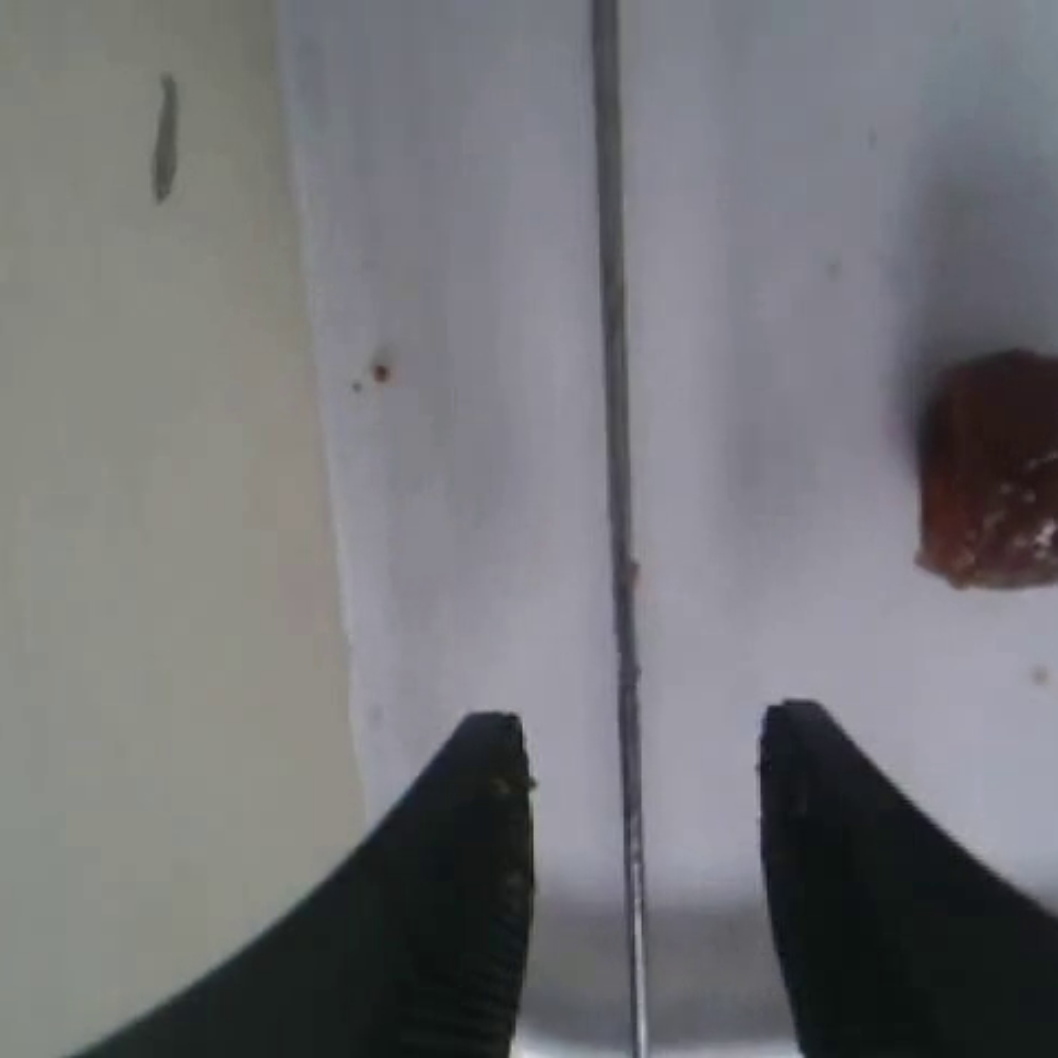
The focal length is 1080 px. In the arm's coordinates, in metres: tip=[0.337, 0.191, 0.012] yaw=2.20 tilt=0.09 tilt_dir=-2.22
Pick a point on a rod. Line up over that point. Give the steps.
Rod: at (598, 87)
Going straight down, the gripper lands at: (640, 695)
Offset right in the image ≈ -0.007 m
Offset up in the image ≈ 0.075 m
Image right, in the arm's axes = (cos(yaw), sin(yaw)) = (cos(2.20), sin(2.20)) = (-0.589, 0.808)
Image up, in the arm's axes = (-sin(yaw), cos(yaw)) = (-0.808, -0.589)
Move = offset right * image right + offset up * image up = -0.007 * (-0.589, 0.808) + 0.075 * (-0.808, -0.589) = (-0.056, -0.050) m
New position = tip + move = (0.337, 0.191) + (-0.056, -0.050) = (0.281, 0.141) m
Distance to move = sqrt((-0.056)^2 + (-0.050)^2) = 0.075 m
Already lined up (within 0.02 m)? 0.075 >= 0.02, so no
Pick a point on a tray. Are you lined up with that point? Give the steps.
Tray: at (887, 188)
Going straight down, the gripper lands at: (640, 695)
Offset right in the image ≈ 0.026 m
Offset up in the image ≈ 0.065 m
Image right, in the arm's axes = (cos(yaw), sin(yaw)) = (cos(2.20), sin(2.20)) = (-0.589, 0.808)
Image up, in the arm's axes = (-sin(yaw), cos(yaw)) = (-0.808, -0.589)
Move = offset right * image right + offset up * image up = 0.026 * (-0.589, 0.808) + 0.065 * (-0.808, -0.589) = (-0.068, -0.017) m
New position = tip + move = (0.337, 0.191) + (-0.068, -0.017) = (0.269, 0.174) m
Distance to move = sqrt((-0.068)^2 + (-0.017)^2) = 0.070 m
Lined up (within 0.02 m)? 0.070 >= 0.02, so no
